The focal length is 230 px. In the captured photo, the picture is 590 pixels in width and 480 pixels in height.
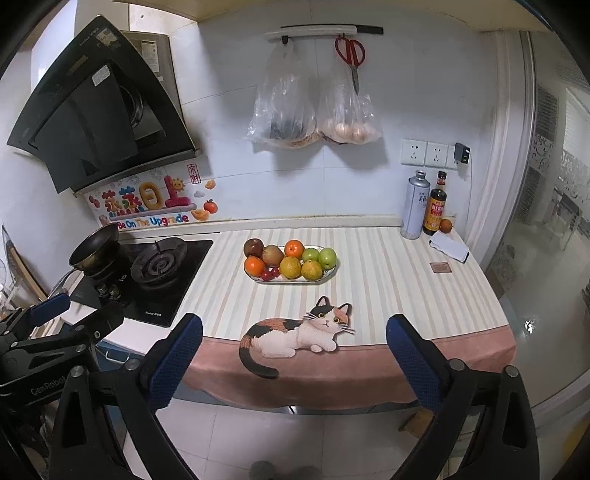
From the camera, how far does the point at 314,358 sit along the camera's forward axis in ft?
1.568

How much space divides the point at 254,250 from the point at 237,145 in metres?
0.359

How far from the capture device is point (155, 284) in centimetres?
70.4

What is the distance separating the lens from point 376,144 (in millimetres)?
646

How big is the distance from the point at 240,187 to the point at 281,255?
0.309 meters

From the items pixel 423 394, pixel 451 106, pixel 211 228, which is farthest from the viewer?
pixel 211 228

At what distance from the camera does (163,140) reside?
584mm

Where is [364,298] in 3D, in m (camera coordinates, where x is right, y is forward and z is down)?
(0.194, 0.593, 0.130)

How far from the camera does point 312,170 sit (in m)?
0.736

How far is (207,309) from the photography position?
0.615 m

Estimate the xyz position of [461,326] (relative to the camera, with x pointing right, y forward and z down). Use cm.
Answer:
(45.1, 46.5, 20.2)

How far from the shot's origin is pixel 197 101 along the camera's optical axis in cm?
58.3

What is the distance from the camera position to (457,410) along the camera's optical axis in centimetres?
4.4

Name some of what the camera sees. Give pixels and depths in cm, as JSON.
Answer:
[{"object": "spray can", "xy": [416, 203], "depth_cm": 67.2}, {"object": "sauce bottle", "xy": [434, 209], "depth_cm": 69.7}, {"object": "lone small orange fruit", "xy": [446, 225], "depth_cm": 73.5}, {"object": "oval plate", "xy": [329, 274], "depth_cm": 64.0}]

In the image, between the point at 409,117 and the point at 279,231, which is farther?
the point at 279,231

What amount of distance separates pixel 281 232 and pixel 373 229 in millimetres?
355

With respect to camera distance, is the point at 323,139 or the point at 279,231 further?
the point at 279,231

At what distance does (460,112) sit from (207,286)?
103.0cm
